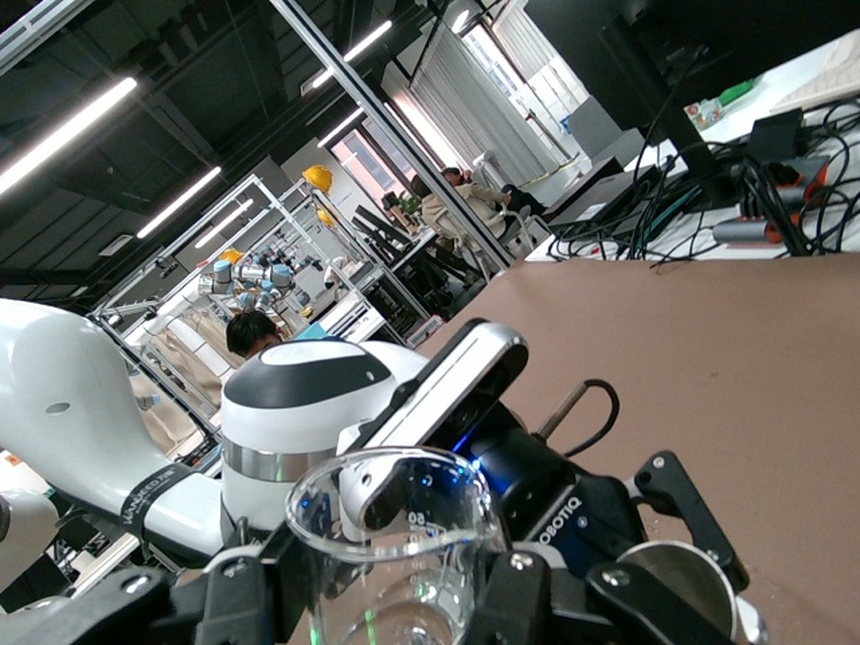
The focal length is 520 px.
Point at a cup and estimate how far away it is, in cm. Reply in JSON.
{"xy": [398, 527], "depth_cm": 15.0}
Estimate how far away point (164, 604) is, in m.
0.103
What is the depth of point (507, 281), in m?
1.312
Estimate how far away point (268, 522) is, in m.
0.322
